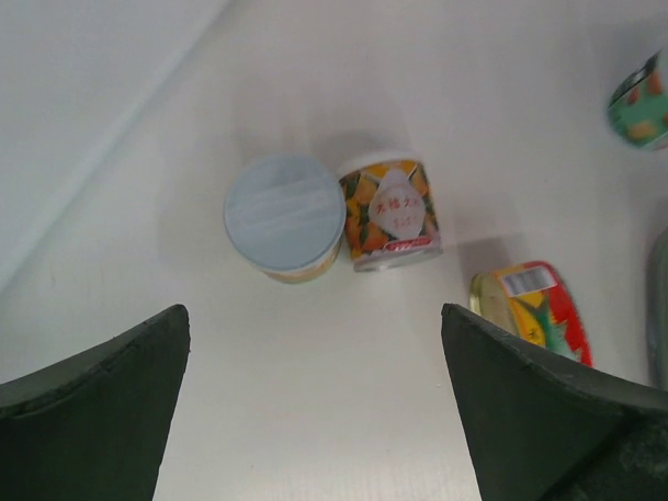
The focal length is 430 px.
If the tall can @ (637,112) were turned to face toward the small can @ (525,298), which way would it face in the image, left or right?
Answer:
left
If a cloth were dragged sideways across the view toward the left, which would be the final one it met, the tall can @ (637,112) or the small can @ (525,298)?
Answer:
the small can
